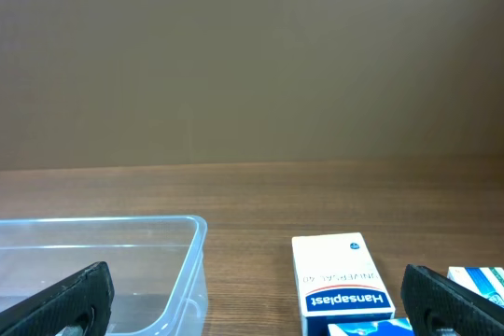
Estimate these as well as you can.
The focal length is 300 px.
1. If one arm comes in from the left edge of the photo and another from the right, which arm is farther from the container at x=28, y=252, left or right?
right
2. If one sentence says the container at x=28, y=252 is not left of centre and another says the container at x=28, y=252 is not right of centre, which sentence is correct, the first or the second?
the second
